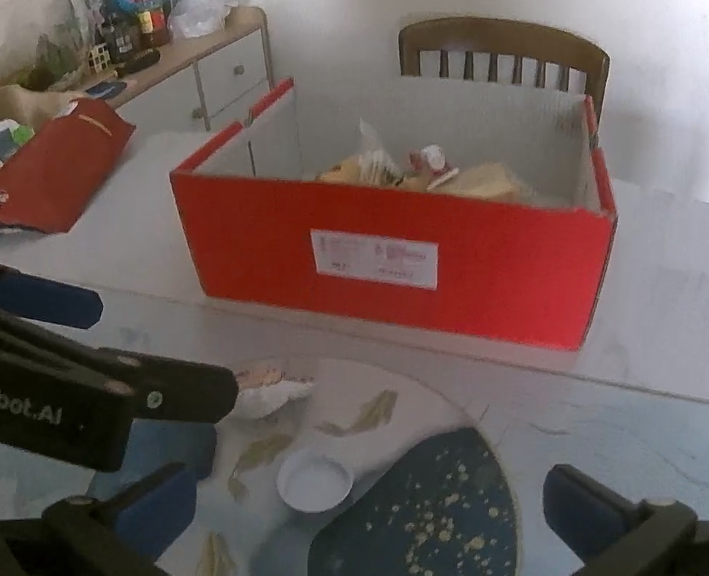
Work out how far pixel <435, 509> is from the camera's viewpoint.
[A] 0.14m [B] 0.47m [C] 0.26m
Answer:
[C]
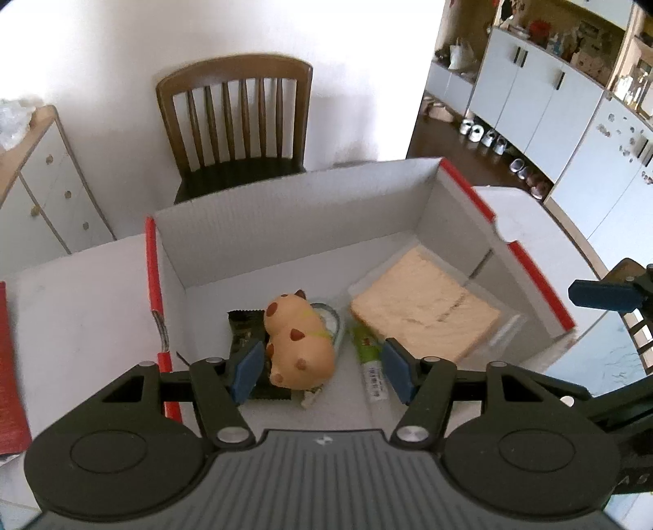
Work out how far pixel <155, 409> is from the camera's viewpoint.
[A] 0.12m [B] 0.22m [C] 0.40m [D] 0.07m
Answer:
[D]
